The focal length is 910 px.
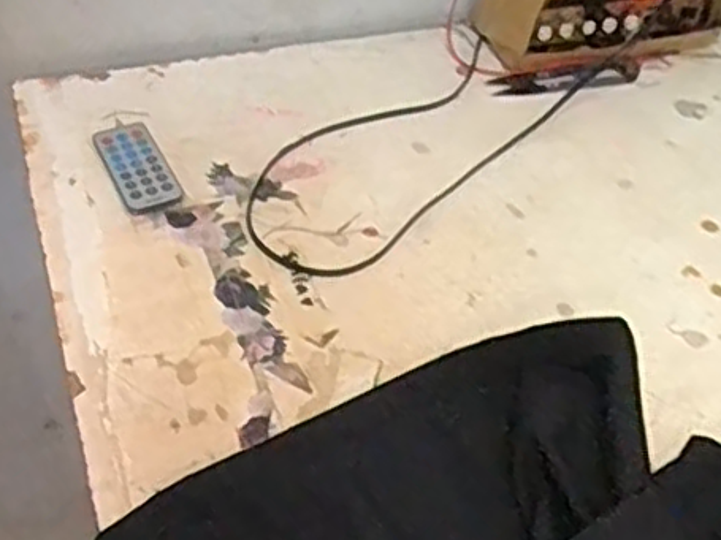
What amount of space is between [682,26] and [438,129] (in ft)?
0.752

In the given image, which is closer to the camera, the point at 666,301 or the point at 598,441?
the point at 598,441

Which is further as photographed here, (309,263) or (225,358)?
(309,263)

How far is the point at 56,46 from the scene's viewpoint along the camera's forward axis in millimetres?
647

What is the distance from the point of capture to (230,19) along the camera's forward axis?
689 millimetres

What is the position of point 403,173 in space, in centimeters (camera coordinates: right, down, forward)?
(2.7, -6.5, 63.2)

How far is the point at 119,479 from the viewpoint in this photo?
452 millimetres

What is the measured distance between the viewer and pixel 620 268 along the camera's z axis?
60.3 centimetres

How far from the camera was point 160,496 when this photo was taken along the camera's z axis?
44.3 centimetres

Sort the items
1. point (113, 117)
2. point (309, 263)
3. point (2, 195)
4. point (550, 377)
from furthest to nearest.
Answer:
point (2, 195) → point (113, 117) → point (309, 263) → point (550, 377)

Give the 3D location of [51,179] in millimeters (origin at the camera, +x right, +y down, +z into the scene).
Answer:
(-206, -61, 584)

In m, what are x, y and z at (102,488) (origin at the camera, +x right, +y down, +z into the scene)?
(-0.131, 0.111, 0.448)

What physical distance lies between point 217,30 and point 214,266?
22.8 centimetres

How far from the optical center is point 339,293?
0.558 m

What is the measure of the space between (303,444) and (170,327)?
0.350 ft

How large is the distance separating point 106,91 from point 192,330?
0.747 feet

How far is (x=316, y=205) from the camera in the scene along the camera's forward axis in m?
0.604

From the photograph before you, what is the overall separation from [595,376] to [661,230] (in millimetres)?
171

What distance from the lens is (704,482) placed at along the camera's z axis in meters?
0.481

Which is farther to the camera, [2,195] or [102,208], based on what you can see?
[2,195]

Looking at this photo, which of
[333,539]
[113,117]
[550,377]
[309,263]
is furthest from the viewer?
[113,117]

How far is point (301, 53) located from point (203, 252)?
228mm

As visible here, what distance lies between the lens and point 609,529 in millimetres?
437
